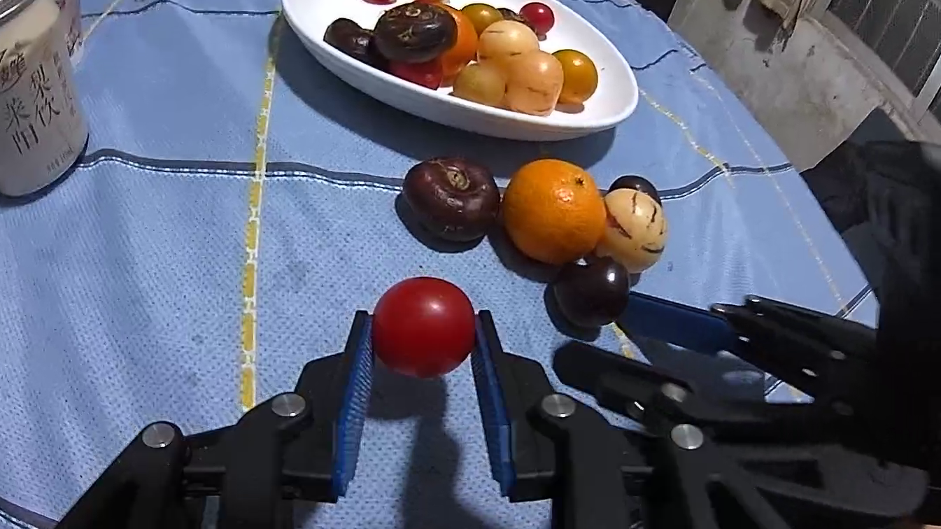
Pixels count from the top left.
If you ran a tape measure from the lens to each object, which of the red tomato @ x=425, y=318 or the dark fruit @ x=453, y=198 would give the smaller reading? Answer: the red tomato
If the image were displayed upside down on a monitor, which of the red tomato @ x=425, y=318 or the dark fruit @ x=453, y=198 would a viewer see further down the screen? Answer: the dark fruit
